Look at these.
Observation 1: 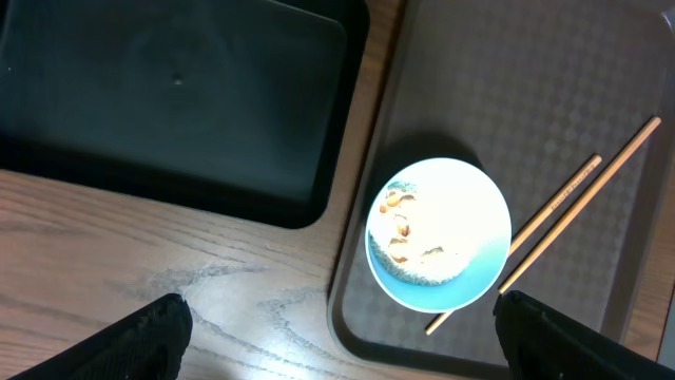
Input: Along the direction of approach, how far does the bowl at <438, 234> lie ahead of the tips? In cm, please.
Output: Something like 18.0 cm.
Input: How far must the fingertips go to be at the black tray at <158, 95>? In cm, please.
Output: The fingertips are 25.0 cm from the black tray at <158, 95>.
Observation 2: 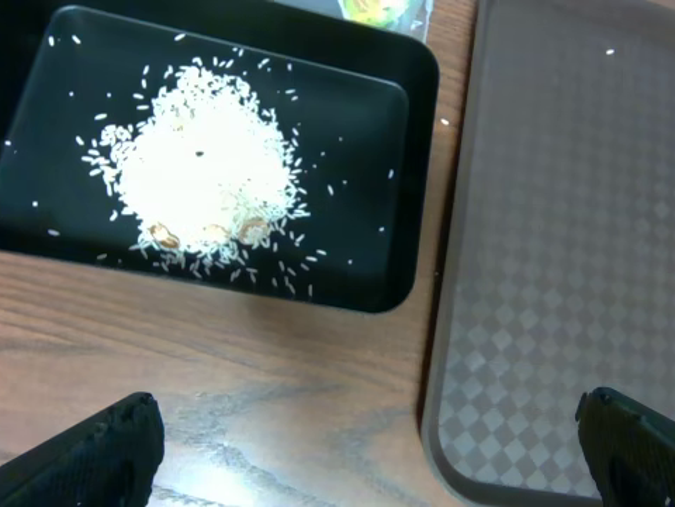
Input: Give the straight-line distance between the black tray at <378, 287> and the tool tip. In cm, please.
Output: 21.1 cm from the fingertips.
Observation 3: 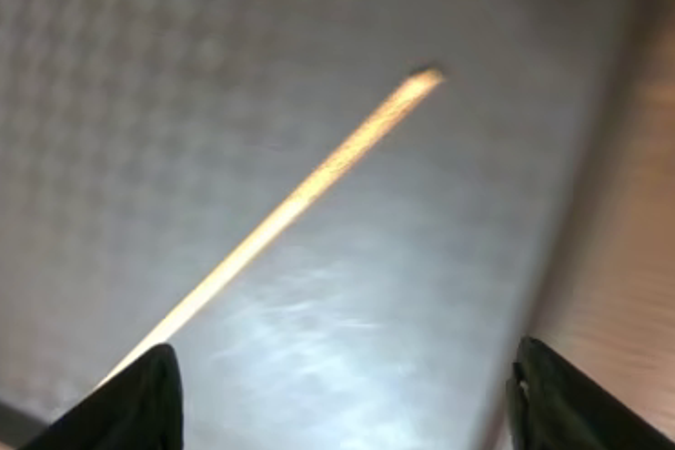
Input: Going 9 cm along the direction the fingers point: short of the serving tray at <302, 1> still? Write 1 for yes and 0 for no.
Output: 1
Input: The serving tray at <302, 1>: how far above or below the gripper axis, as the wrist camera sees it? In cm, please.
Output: Approximately 3.6 cm up.
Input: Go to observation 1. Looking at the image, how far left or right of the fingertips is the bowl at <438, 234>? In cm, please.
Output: About 8.5 cm to the right.
